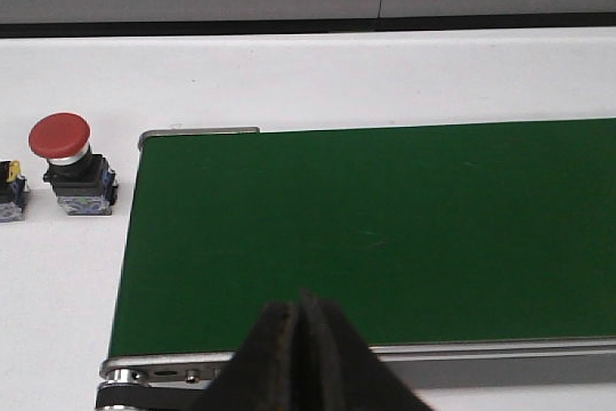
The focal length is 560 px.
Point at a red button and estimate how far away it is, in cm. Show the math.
Position in the image: (59, 136)
Edge pixels: (29, 135), (88, 135)
Span in the image = 88 - 29 = 59 px
Physical span ≈ 3.7 cm
Distance = focal length * physical span / span in the image = 560 * 3.7 / 59 = 35.1 cm
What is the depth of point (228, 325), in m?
0.293
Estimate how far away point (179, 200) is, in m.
0.341
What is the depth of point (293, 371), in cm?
9.9
